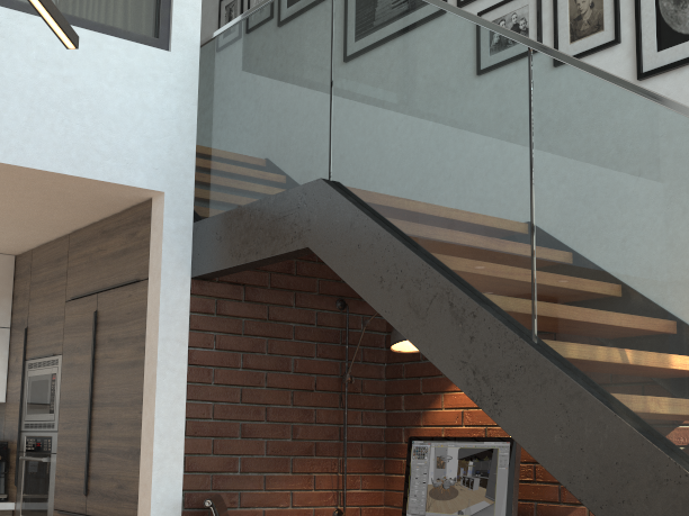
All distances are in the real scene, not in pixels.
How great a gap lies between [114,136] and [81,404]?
59.2 inches

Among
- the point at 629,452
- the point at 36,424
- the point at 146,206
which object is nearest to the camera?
the point at 629,452

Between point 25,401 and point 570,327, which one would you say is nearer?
point 570,327

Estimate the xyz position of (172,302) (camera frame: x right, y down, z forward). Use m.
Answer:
(-0.81, 0.21, 4.64)

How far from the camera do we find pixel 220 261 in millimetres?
4520

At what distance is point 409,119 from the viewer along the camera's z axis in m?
3.63

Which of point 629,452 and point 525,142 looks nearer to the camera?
point 629,452

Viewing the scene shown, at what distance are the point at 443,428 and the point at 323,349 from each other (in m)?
0.73

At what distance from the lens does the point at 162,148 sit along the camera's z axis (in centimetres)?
473

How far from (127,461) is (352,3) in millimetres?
2342

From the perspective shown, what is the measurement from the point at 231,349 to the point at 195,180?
0.85m

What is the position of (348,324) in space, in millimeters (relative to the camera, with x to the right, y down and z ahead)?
(19, 345, 5179)

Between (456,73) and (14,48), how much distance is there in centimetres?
206

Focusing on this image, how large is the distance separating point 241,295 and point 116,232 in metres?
0.77

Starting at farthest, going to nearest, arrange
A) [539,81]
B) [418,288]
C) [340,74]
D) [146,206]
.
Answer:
[146,206], [340,74], [418,288], [539,81]

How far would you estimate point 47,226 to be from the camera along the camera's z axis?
5477 millimetres

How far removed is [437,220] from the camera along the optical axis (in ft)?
11.3

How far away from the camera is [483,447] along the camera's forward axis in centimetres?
452

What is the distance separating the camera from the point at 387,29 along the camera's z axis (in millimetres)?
3803

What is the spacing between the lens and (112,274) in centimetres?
508

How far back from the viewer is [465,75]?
342 centimetres

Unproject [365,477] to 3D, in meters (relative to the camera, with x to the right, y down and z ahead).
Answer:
(0.11, 1.15, 5.19)

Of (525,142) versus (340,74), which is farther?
(340,74)
